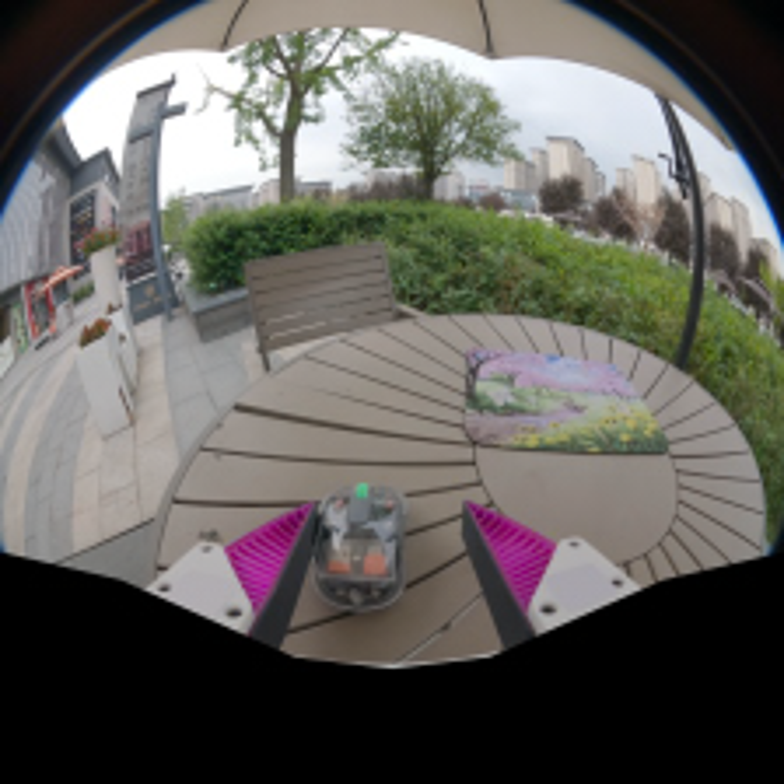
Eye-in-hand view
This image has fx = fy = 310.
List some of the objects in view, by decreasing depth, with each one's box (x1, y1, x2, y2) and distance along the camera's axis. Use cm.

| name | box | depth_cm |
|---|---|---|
| green tree | [161, 189, 189, 252] | 346.8 |
| brown slatted chair | [245, 245, 416, 371] | 95.8 |
| colorful floral placemat | [466, 346, 668, 455] | 34.3 |

